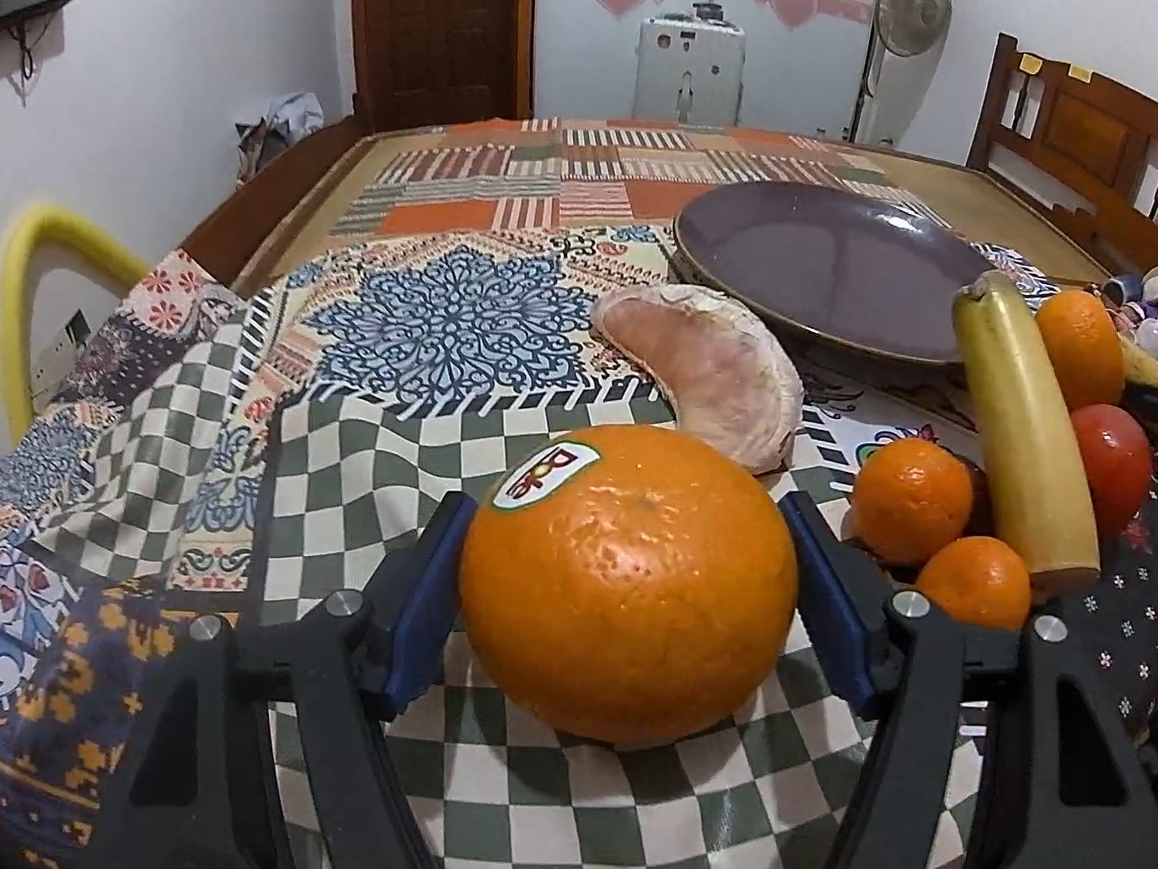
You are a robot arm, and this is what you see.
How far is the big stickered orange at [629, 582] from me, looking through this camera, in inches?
2.9 inches.
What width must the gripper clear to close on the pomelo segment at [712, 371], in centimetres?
4.4 centimetres.
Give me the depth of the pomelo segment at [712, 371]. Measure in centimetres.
17.7 centimetres.
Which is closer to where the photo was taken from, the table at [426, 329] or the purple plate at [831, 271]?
The table.
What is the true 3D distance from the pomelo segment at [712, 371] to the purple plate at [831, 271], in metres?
0.128 metres.
